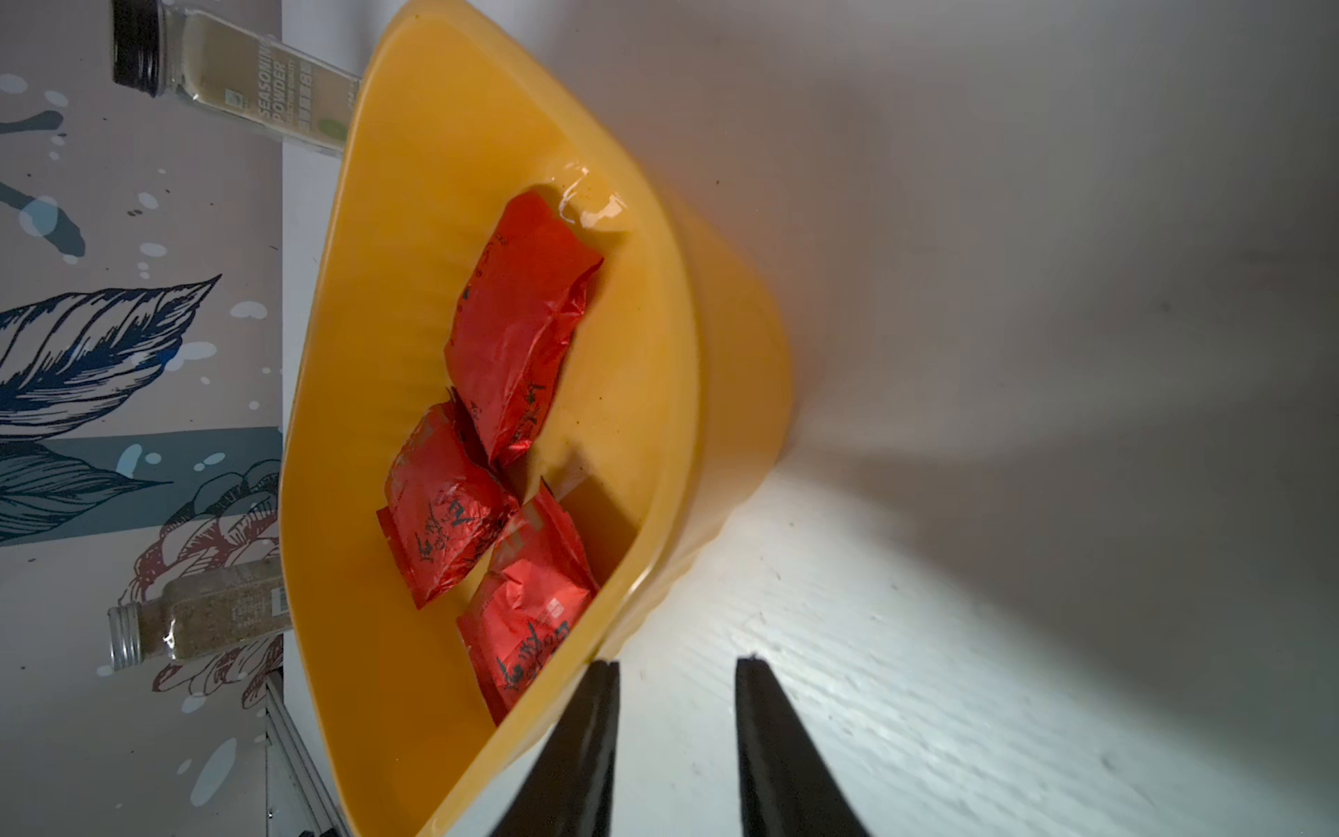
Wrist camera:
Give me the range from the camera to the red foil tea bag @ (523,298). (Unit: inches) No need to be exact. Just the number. 6
